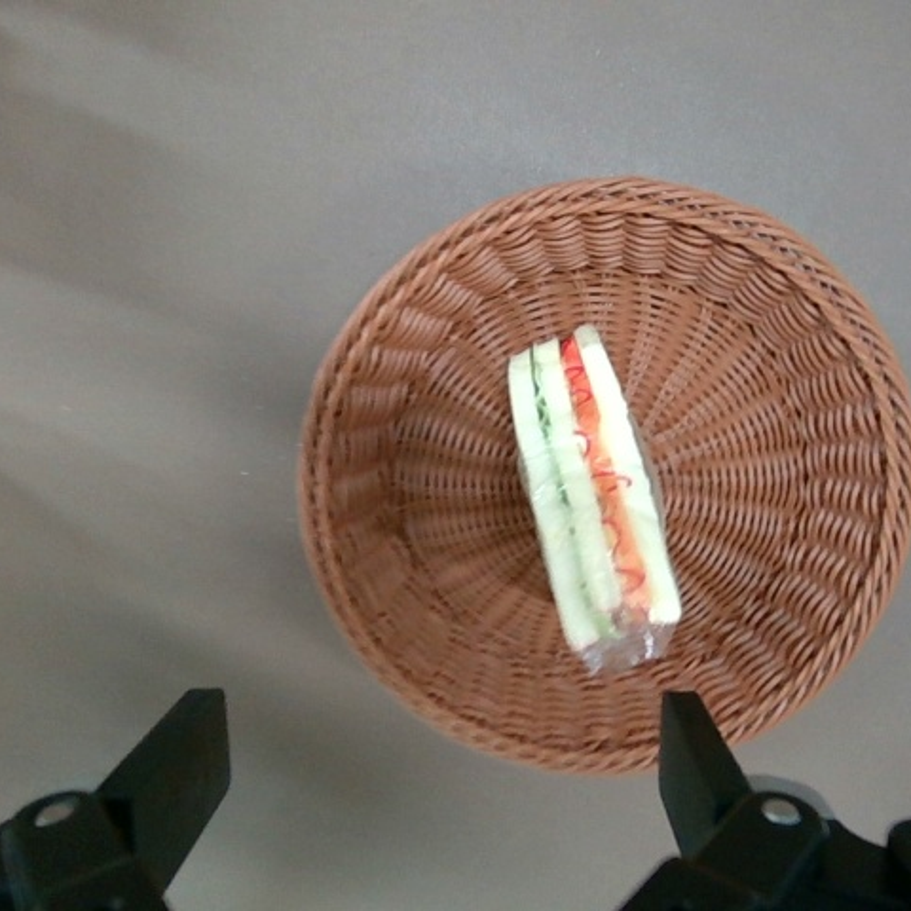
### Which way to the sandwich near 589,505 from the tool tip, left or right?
right

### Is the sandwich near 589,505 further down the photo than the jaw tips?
no

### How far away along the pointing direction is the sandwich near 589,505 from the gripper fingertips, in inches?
6

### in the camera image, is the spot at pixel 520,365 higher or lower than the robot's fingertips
higher

